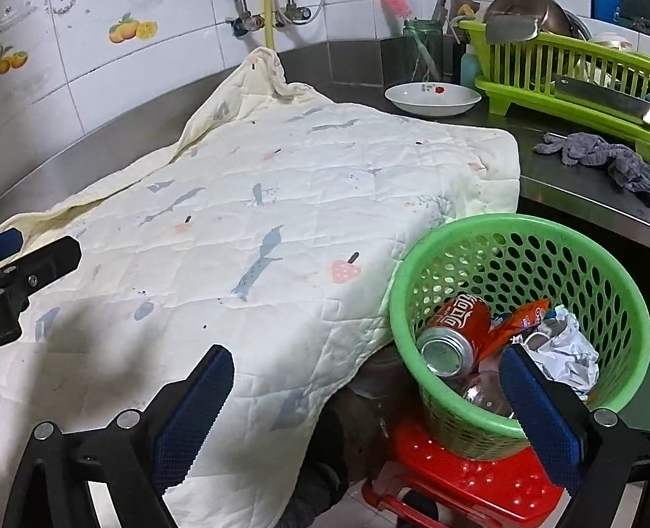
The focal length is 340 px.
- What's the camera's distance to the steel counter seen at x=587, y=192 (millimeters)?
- 333 millimeters
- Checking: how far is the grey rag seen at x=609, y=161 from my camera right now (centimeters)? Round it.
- 35 centimeters
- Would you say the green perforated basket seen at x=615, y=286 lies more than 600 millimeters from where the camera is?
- No
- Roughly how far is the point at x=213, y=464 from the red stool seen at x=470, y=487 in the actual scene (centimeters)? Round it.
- 35 centimeters
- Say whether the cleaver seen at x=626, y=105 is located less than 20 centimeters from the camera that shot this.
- No
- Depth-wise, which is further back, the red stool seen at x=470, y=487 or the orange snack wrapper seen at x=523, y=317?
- The red stool
